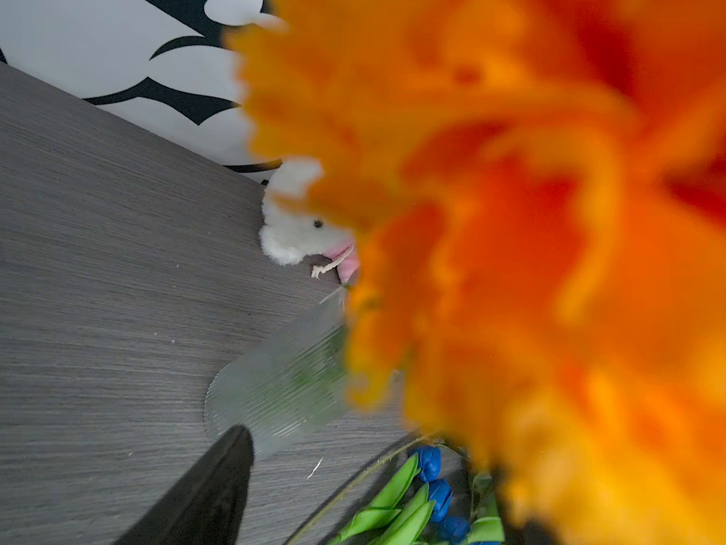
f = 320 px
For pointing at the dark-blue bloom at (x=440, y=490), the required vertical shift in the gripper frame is down.
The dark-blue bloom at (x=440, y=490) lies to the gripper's right.
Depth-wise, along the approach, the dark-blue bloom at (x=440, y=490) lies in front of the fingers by 15.2 centimetres.
